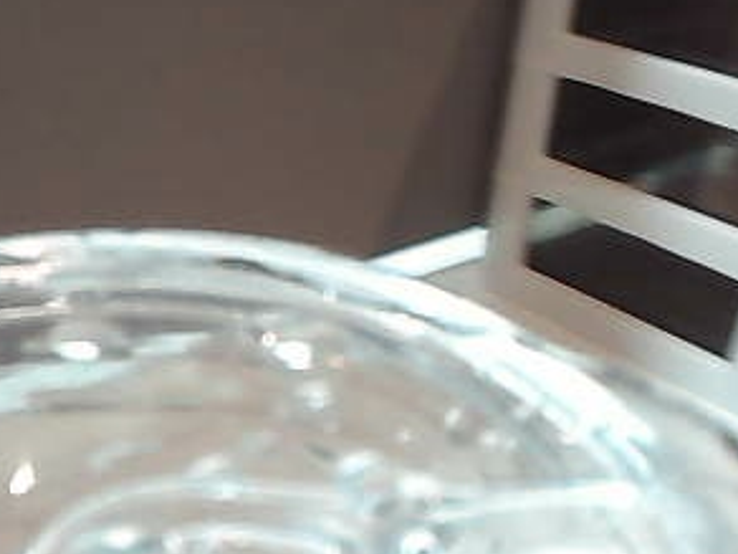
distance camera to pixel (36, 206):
35.4 cm
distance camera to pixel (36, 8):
32.6 cm
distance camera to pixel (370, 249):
47.2 cm
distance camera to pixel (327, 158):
43.3 cm
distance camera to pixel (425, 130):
46.3 cm
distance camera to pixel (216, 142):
39.3 cm
